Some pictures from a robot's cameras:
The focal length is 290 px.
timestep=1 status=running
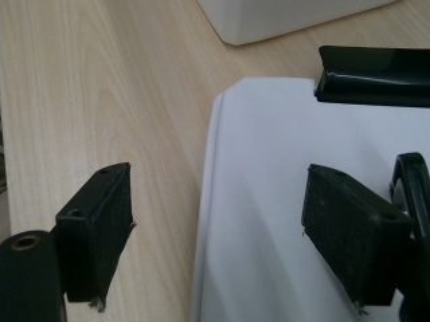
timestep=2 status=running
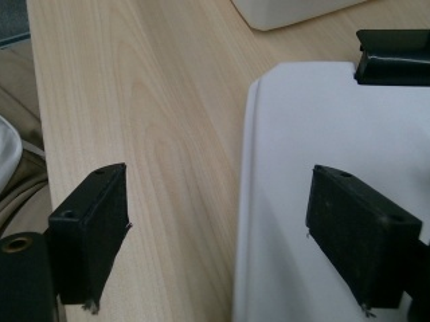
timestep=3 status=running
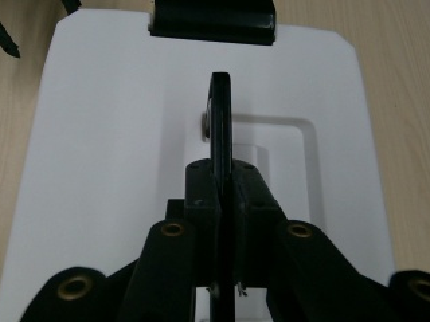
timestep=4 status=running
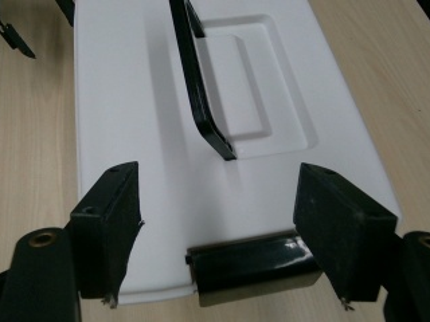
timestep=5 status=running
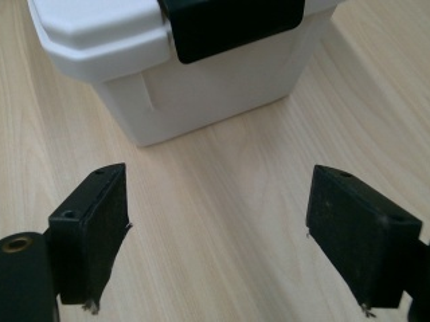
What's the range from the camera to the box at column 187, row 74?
0.178 m

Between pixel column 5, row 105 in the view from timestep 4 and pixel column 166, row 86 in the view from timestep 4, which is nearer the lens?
pixel column 166, row 86 in the view from timestep 4

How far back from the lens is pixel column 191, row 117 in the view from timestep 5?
0.236 m

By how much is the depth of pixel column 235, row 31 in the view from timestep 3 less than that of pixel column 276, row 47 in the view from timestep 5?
0.029 m

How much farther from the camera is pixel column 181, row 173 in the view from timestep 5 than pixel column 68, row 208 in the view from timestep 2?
0.185 m

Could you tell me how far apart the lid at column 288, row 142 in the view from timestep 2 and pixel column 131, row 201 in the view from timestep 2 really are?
0.096 m

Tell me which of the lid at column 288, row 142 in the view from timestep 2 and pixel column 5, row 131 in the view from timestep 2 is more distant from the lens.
pixel column 5, row 131 in the view from timestep 2

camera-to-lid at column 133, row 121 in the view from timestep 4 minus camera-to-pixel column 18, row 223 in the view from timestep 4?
-0.106 m

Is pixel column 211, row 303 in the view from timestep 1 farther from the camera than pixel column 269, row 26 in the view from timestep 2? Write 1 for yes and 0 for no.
0

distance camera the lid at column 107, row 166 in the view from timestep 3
0.141 m

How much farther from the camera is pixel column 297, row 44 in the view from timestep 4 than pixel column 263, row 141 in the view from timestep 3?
0.049 m

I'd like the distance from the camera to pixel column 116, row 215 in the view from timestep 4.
0.074 m

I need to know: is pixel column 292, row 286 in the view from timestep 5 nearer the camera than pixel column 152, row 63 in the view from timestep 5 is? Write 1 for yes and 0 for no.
0

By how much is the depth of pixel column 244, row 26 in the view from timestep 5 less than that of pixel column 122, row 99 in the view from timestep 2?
0.063 m

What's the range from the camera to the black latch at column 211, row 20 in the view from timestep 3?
0.156 m

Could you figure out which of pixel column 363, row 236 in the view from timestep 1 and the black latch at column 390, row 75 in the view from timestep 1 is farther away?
the black latch at column 390, row 75 in the view from timestep 1

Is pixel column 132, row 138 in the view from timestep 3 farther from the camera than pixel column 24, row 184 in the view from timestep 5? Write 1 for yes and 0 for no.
0

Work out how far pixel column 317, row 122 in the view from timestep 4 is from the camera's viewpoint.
0.187 m

